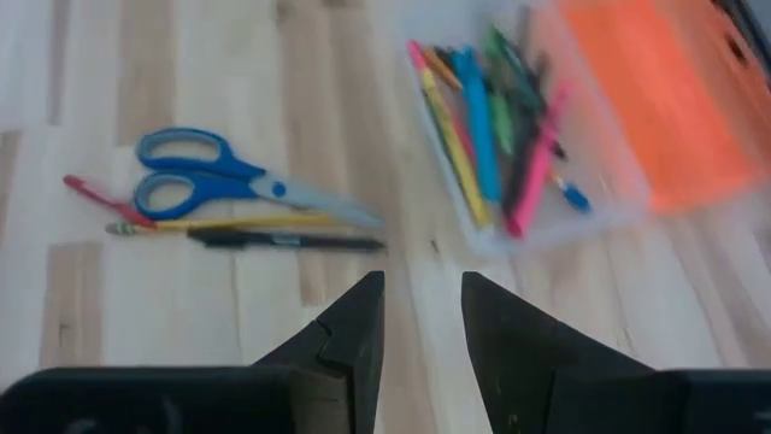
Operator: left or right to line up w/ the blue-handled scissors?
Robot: left
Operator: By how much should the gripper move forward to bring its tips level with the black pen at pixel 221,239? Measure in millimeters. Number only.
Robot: 165
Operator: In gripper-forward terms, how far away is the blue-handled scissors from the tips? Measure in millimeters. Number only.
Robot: 190
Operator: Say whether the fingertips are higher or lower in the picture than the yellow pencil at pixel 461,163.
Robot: lower
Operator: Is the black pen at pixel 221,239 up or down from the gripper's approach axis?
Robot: down
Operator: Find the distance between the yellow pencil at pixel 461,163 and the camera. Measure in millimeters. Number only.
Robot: 296
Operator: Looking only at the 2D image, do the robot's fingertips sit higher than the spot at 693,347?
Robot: yes
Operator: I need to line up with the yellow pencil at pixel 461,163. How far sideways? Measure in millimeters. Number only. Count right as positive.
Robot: 46
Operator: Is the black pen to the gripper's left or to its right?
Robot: left
